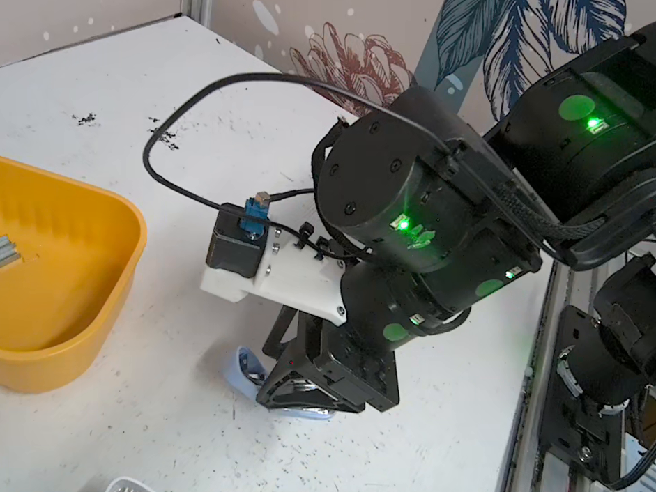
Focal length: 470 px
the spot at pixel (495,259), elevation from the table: 20.9 cm
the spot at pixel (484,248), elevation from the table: 21.4 cm
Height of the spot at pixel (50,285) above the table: 0.0 cm
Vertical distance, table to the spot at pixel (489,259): 20.9 cm
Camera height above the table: 35.0 cm
